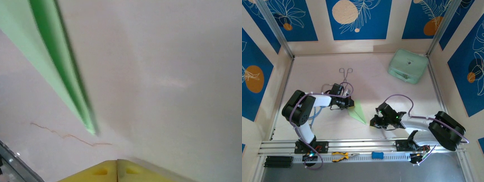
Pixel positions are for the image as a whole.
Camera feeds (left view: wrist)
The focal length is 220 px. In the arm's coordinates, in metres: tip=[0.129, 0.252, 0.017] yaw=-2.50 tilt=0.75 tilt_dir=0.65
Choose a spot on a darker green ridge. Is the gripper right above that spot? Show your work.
Darker green ridge: pixel (51, 58)
Where the gripper would land: (130, 160)
Offset right in the picture: about -0.055 m
Offset up in the picture: about 0.035 m
Picture right, in the arm's axes = (cos(yaw), sin(yaw)) = (cos(-2.50), sin(-2.50)) = (-0.801, -0.598)
Picture up, in the arm's axes = (-sin(yaw), cos(yaw)) = (0.598, -0.801)
Move = offset right * picture right + offset up * picture up = -0.055 * (-0.801, -0.598) + 0.035 * (0.598, -0.801) = (0.065, 0.005) m
Target = tip + move = (0.129, 0.252) + (0.065, 0.005) = (0.194, 0.257) m
Distance to move = sqrt(0.065^2 + 0.005^2) = 0.065 m
Lined up (within 0.02 m)? 0.065 >= 0.02, so no
